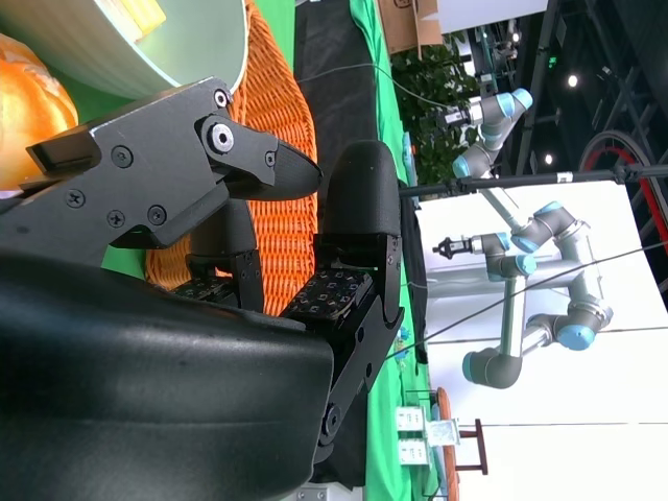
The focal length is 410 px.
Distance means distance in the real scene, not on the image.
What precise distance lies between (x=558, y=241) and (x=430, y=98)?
3.417 m

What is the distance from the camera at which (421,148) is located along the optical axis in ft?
14.916

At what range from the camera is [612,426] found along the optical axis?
1.765 metres

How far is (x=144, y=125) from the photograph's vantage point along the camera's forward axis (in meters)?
0.093

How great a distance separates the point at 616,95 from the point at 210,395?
605.3 centimetres

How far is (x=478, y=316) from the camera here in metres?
1.961

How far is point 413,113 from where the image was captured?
15.236 feet

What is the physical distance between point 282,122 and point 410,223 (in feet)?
3.108

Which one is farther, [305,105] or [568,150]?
[568,150]

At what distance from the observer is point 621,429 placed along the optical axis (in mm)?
1749

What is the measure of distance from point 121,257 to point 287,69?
26.4cm

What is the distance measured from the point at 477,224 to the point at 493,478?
1.225 metres

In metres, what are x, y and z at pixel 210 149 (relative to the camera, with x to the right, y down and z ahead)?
(-0.034, -0.026, 0.107)

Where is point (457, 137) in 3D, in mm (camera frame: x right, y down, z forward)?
(1321, -1250, 4504)

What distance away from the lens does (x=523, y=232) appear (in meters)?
1.723

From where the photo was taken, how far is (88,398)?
6.0 centimetres

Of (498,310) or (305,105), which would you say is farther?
(498,310)

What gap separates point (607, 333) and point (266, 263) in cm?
193.7

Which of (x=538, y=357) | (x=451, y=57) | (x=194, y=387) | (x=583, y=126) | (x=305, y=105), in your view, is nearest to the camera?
(x=194, y=387)

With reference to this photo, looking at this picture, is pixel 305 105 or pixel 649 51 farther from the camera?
pixel 649 51

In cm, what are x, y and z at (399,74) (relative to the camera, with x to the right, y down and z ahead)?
(72.3, -210.1, 485.2)

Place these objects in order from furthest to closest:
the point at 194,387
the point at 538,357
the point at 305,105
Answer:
1. the point at 538,357
2. the point at 305,105
3. the point at 194,387

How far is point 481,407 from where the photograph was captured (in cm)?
193.0
